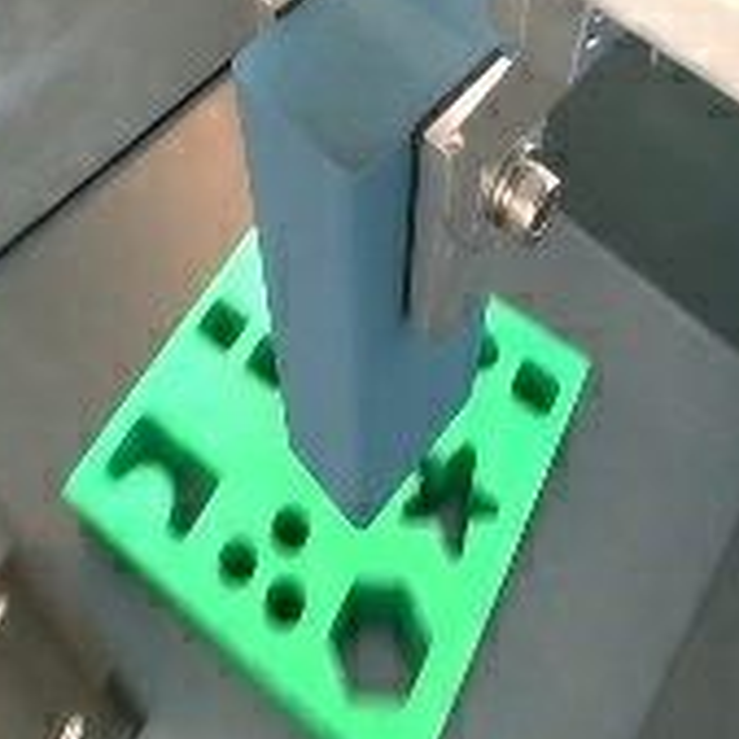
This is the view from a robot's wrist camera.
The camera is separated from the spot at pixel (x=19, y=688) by 37.8 centimetres.
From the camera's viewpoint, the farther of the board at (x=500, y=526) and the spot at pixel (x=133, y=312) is the spot at pixel (x=133, y=312).
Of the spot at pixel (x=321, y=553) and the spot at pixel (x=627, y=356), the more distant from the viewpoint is the spot at pixel (x=627, y=356).
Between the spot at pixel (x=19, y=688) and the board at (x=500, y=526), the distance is 28.0 centimetres.
